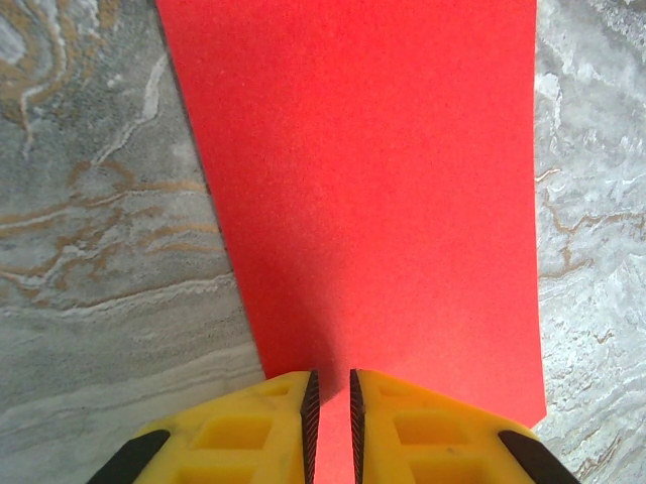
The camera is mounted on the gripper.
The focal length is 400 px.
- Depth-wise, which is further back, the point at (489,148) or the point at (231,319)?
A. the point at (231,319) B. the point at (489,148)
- B
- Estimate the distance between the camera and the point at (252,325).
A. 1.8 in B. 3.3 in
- B
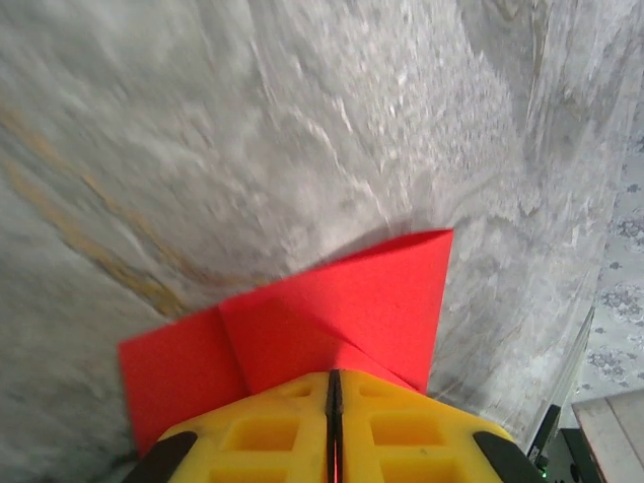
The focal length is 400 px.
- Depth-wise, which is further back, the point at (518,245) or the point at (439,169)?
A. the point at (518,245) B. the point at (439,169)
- A
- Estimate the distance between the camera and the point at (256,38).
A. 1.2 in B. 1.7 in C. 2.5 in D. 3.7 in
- C
